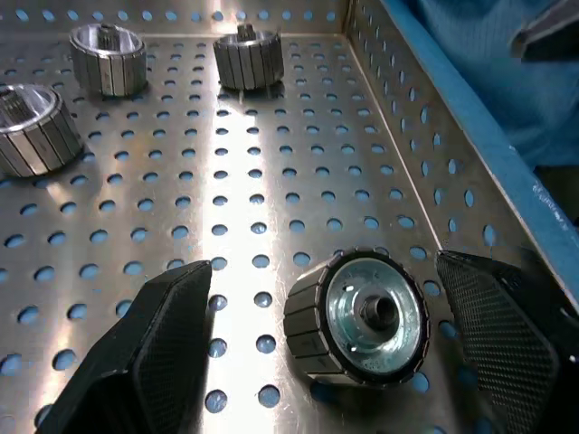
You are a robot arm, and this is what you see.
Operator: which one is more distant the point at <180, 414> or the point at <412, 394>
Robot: point at <412, 394>
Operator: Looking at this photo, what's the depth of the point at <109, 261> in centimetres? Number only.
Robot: 12.9
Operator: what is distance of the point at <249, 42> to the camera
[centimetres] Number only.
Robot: 18.8
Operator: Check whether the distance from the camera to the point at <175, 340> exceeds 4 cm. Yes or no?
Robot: yes
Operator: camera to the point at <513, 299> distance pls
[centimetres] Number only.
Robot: 7.1
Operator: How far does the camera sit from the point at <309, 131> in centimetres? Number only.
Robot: 18.9
